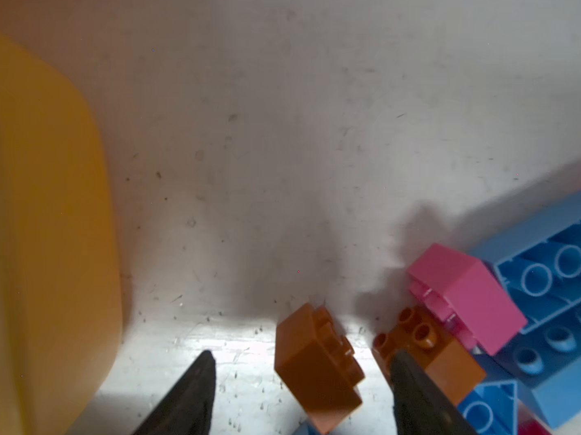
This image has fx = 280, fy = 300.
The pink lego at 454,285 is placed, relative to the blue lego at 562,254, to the left in this shot.
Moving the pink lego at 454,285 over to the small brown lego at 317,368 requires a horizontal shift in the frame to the left.
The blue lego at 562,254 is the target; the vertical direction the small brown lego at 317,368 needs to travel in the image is up.
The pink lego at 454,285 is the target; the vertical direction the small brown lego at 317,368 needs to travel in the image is up.
